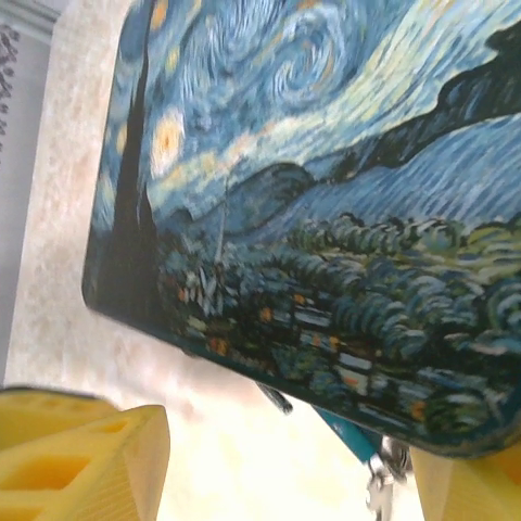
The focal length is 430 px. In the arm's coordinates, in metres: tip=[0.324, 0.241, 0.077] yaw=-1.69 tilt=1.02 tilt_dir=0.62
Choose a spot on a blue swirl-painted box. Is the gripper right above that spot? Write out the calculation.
Blue swirl-painted box: pixel (339, 181)
Going straight down, the gripper lands at: (290, 426)
Error right in the picture ≈ 0.025 m
Error up in the picture ≈ 0.047 m
Picture right, in the arm's axes = (cos(yaw), sin(yaw)) = (cos(-1.69), sin(-1.69)) = (-0.119, -0.993)
Picture up, in the arm's axes = (-sin(yaw), cos(yaw)) = (0.993, -0.119)
Move = error right * picture right + error up * picture up = 0.025 * (-0.119, -0.993) + 0.047 * (0.993, -0.119) = (0.044, -0.030) m
Goal = tip + move = (0.324, 0.241) + (0.044, -0.030) = (0.368, 0.211) m
Distance to move = sqrt(0.044^2 + (-0.030)^2) = 0.053 m
Lined up (within 0.02 m)? 0.053 >= 0.02, so no
